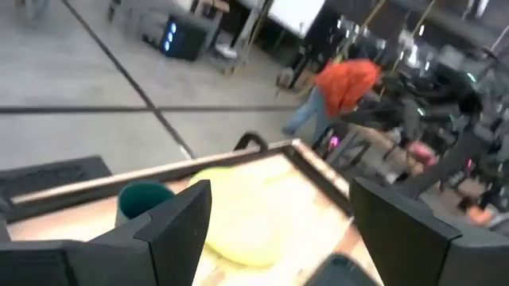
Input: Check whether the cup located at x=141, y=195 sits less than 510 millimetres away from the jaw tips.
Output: yes
